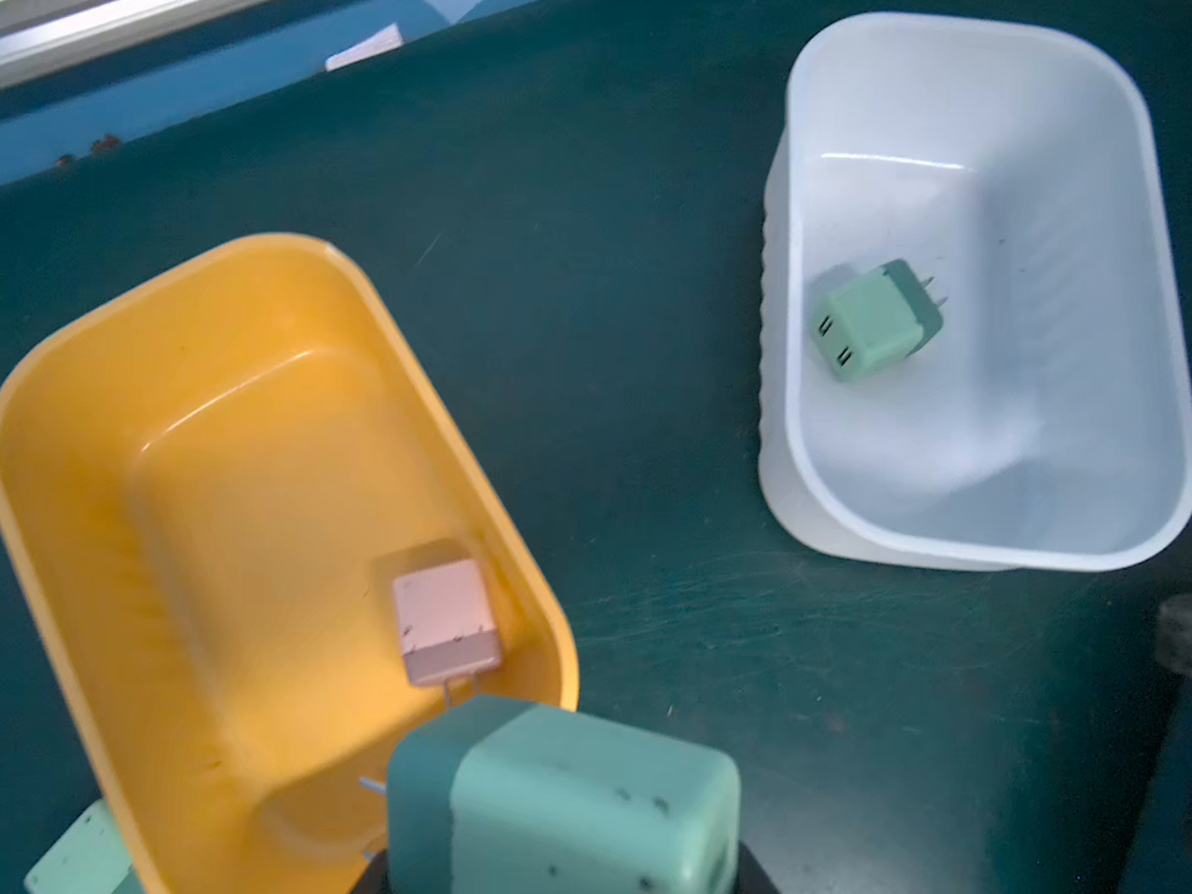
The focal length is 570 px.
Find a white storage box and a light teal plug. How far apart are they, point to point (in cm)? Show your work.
White storage box: at (969, 137), depth ≈ 31.1 cm
Light teal plug: at (878, 318), depth ≈ 27.5 cm
Offset across the image ≈ 12.6 cm
Depth offset = 31.1 − 27.5 = 3.6 cm
Straight-line distance = √(offset across the image² + depth offset²) = √(12.6² + 3.6²) = 13.1 cm
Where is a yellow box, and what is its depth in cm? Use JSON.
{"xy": [231, 467], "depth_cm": 28.0}
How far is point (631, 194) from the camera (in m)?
0.317
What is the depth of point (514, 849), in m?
0.068
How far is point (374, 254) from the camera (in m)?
0.308
